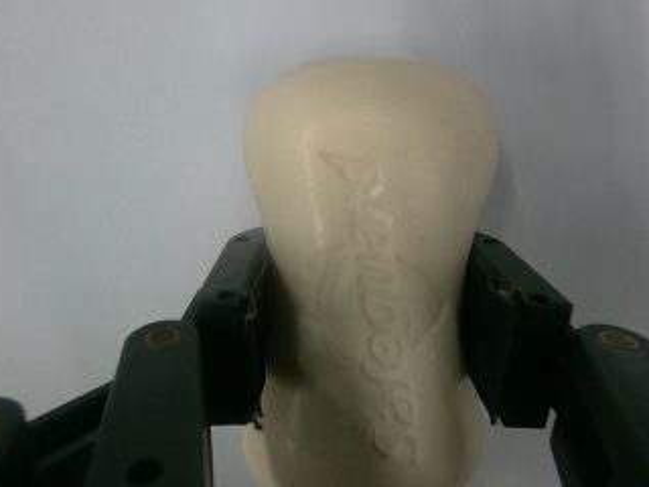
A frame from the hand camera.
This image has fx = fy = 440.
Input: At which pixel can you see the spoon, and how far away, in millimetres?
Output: No spoon in view, so I can't say.
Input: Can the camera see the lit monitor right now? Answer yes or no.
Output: no
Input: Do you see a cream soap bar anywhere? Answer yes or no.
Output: yes
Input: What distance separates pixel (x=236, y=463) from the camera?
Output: Around 141 mm.
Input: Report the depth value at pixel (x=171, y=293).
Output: Pixel (x=171, y=293) sits about 135 mm away.
